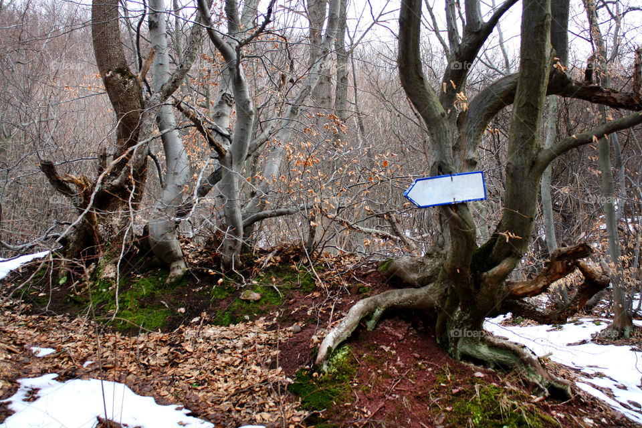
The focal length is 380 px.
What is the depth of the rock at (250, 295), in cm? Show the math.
Edge pixels: (240, 294), (261, 296)
Actual size ≈ 23.3 cm
Size in the image = sqrt((261 - 240)^2 + (296 - 294)^2) = 21 px
Distance from the camera = focal length * actual size / size in the image = 380 * 23.3 / 21 = 421.6 cm
